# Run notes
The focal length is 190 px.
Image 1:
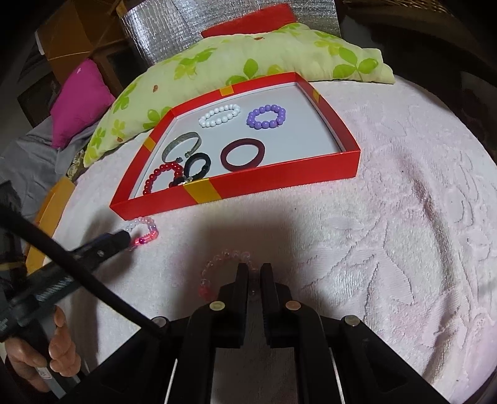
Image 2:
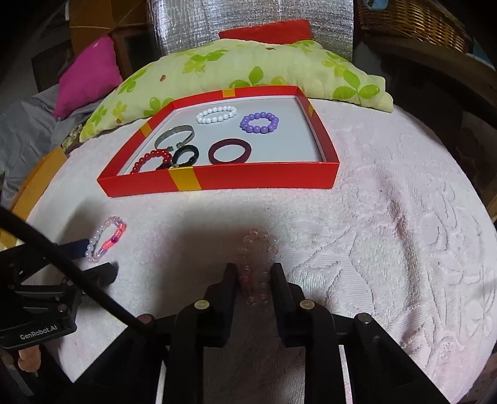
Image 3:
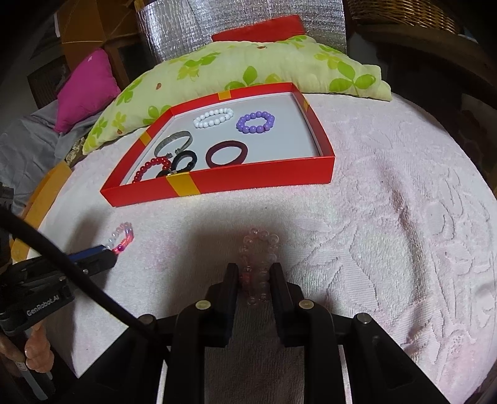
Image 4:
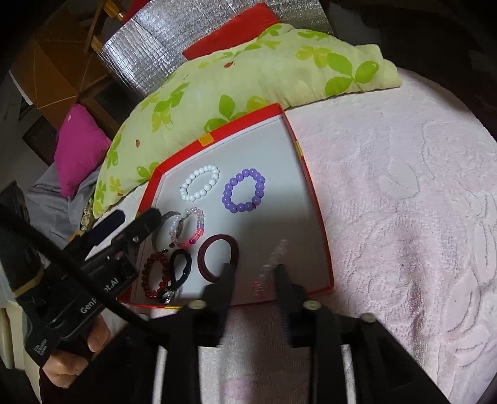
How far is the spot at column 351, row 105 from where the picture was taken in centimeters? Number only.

22.6

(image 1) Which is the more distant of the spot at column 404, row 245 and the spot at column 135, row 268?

spot at column 135, row 268

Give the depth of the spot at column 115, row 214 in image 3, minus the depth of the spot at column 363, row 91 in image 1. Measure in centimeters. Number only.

-4.9

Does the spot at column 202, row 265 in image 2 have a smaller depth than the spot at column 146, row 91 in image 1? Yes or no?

yes

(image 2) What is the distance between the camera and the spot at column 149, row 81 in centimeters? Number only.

32.8

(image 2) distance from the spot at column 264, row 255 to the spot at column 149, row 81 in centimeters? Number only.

49.1

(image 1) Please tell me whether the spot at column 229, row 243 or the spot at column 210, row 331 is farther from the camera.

spot at column 229, row 243

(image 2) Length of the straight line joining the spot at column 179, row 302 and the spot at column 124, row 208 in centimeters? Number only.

13.1

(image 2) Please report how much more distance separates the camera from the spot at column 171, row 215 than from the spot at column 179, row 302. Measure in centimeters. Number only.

4.7

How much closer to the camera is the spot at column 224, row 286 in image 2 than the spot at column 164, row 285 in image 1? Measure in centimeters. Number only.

4.6

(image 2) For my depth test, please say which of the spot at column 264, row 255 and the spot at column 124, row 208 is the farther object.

spot at column 124, row 208

